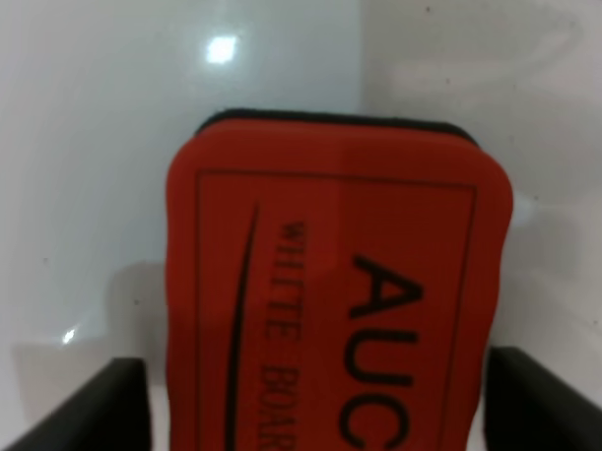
Question: At what distance from the camera does the surface at <227, 155> appear? In centimeters, please.
Answer: 9.6 cm

Question: At what distance from the camera does the surface at <443, 14> appear? In centimeters, please.
Answer: 11.1 cm

Question: At what distance from the camera does the surface at <13, 355> appear? In centimeters, please.
Answer: 13.6 cm

Question: At what distance from the camera does the surface at <35, 111> appear? In centimeters, please.
Answer: 11.9 cm

Question: At what distance from the camera does the surface at <351, 381> appear? In centimeters, please.
Answer: 10.6 cm

Question: At what distance from the camera does the surface at <449, 303> appear? In centimeters, please.
Answer: 10.2 cm

